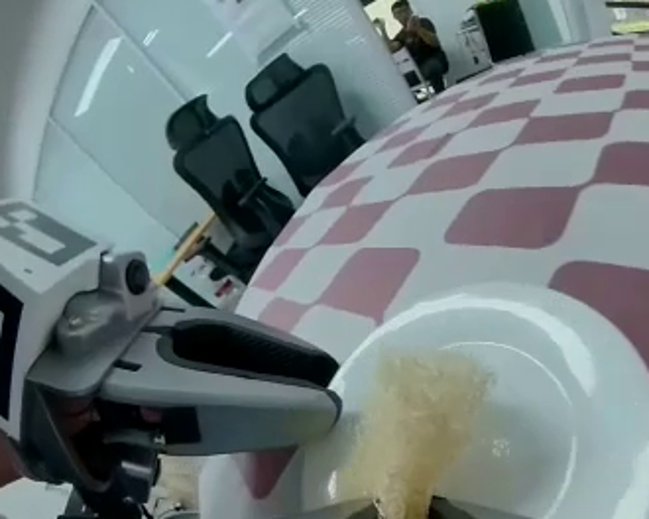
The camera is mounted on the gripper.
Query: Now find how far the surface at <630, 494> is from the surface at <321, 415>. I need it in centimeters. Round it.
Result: About 12 centimeters apart.
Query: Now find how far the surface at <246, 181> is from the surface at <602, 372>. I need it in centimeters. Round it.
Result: About 166 centimeters apart.
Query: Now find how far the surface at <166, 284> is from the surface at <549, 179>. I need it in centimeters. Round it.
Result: About 209 centimeters apart.
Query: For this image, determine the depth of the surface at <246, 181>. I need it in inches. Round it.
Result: About 63 inches from the camera.
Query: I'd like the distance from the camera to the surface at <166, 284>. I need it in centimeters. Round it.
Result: It's about 191 centimeters away.
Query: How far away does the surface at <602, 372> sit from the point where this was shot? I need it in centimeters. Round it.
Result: Depth: 7 centimeters.
